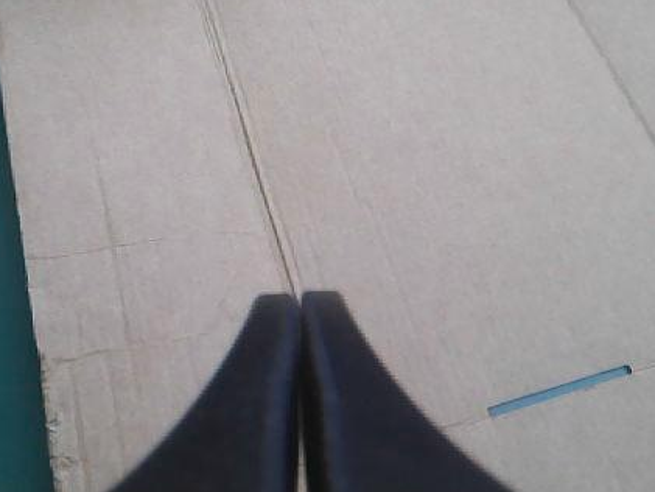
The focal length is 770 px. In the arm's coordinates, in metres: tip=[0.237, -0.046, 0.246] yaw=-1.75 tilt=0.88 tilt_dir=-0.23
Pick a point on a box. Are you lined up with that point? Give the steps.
Box: pixel (425, 122)
Going straight down, the gripper lands at: (277, 479)
Offset right in the picture: about 0.065 m
Offset up in the picture: about 0.139 m
Picture right, in the arm's axes = (cos(yaw), sin(yaw)) = (cos(-1.75), sin(-1.75)) = (-0.178, -0.984)
Picture up, in the arm's axes = (-sin(yaw), cos(yaw)) = (0.984, -0.178)
Move = offset right * picture right + offset up * picture up = 0.065 * (-0.178, -0.984) + 0.139 * (0.984, -0.178) = (0.125, -0.089) m
Target = tip + move = (0.237, -0.046) + (0.125, -0.089) = (0.362, -0.135) m
Distance to move = sqrt(0.125^2 + (-0.089)^2) = 0.153 m
Lined up (within 0.02 m)? 0.153 >= 0.02, so no
